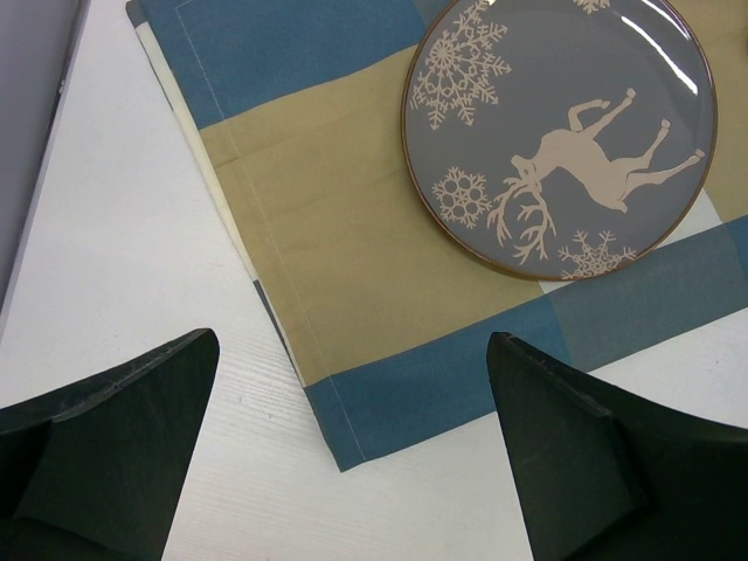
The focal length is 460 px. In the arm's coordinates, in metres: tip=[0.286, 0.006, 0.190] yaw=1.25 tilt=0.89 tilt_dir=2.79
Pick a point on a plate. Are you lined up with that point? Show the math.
Plate: at (559, 117)
Going straight down, the gripper lands at: (351, 314)
Offset right in the picture ~ 0.144 m
Offset up in the picture ~ 0.138 m
Picture right, in the arm's axes = (cos(yaw), sin(yaw)) = (cos(1.25), sin(1.25)) = (0.315, 0.949)
Picture up, in the arm's axes = (-sin(yaw), cos(yaw)) = (-0.949, 0.315)
Move = offset right * picture right + offset up * picture up = 0.144 * (0.315, 0.949) + 0.138 * (-0.949, 0.315) = (-0.086, 0.180) m
Target = tip + move = (0.286, 0.006) + (-0.086, 0.180) = (0.200, 0.186) m
Distance to move = sqrt((-0.086)**2 + 0.180**2) = 0.199 m
Lined up (within 0.02 m)? 0.199 >= 0.02, so no
